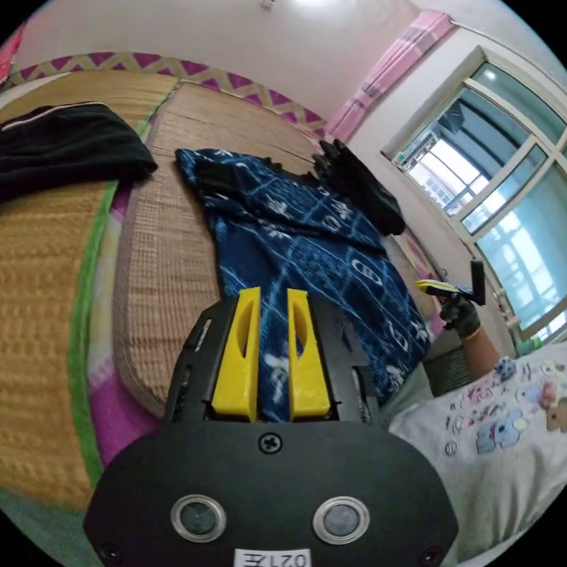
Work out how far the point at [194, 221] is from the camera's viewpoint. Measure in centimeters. 23.4 cm
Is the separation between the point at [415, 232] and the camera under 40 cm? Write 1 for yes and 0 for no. 0
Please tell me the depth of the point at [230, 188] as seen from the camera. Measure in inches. 10.9 in
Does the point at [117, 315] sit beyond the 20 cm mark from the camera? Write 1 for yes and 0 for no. 0
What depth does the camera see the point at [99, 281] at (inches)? 5.4 in
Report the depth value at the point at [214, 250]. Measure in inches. 9.0 in
